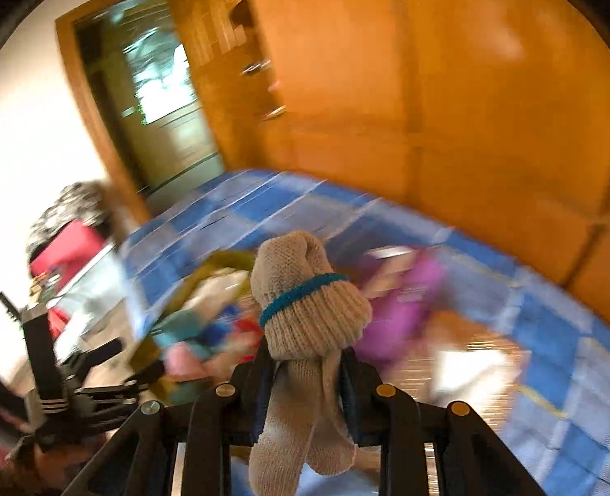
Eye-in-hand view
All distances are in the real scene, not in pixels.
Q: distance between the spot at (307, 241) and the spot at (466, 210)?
Around 443 millimeters, point to point.
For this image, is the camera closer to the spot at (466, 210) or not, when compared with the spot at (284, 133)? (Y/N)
Y
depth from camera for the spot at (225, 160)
Roughly 1919 millimeters from the viewpoint.
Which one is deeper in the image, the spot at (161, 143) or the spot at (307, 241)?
That would be the spot at (161, 143).
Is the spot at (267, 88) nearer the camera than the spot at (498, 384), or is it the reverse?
The spot at (498, 384) is the nearer one.
